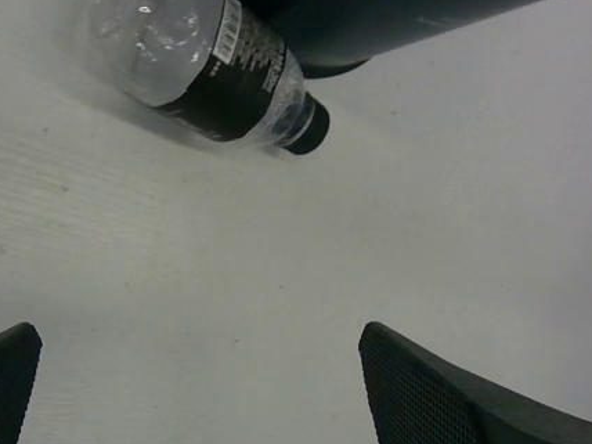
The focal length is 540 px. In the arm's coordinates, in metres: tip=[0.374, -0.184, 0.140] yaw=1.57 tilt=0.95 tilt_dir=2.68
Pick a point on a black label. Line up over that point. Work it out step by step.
Black label: at (227, 98)
Spot straight below the gripper: (58, 321)
Gap right in the picture: about 0.058 m
Gap up in the picture: about 0.100 m
Picture right, in the arm's axes = (cos(yaw), sin(yaw)) = (cos(1.57), sin(1.57)) = (0.001, 1.000)
Picture up, in the arm's axes = (-sin(yaw), cos(yaw)) = (-1.000, 0.001)
Move = gap right * picture right + gap up * picture up = 0.058 * (0.001, 1.000) + 0.100 * (-1.000, 0.001) = (-0.100, 0.058) m
New position = tip + move = (0.374, -0.184) + (-0.100, 0.058) = (0.274, -0.126) m
Distance to move = sqrt((-0.100)^2 + 0.058^2) = 0.116 m
Lined up to begin with (within 0.02 m)? 0.116 >= 0.02, so no
